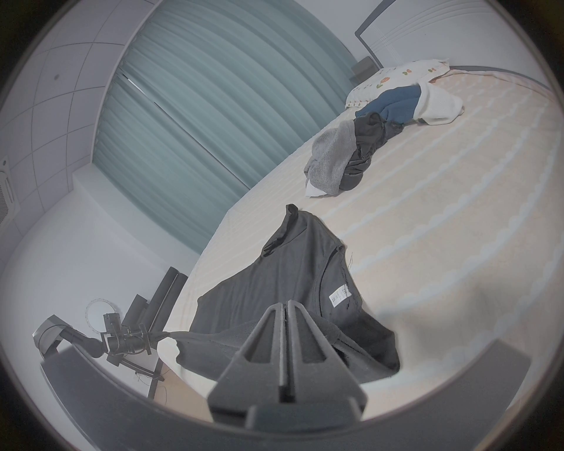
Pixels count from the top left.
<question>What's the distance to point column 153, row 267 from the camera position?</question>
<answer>That's 1789 mm.</answer>
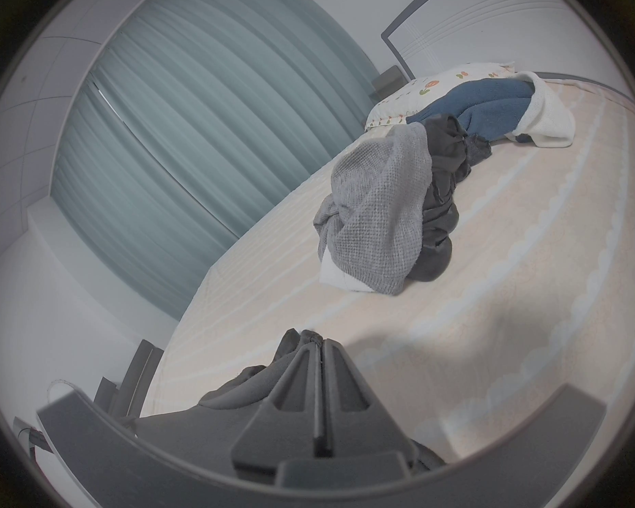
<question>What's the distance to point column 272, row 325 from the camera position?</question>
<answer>That's 278 mm.</answer>
